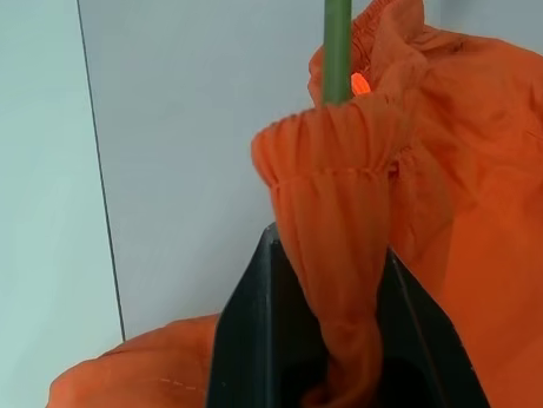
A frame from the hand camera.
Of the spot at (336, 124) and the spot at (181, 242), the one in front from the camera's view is the spot at (336, 124).
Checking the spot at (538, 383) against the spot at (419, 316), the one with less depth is the spot at (419, 316).
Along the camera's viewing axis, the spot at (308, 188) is six centimetres out.
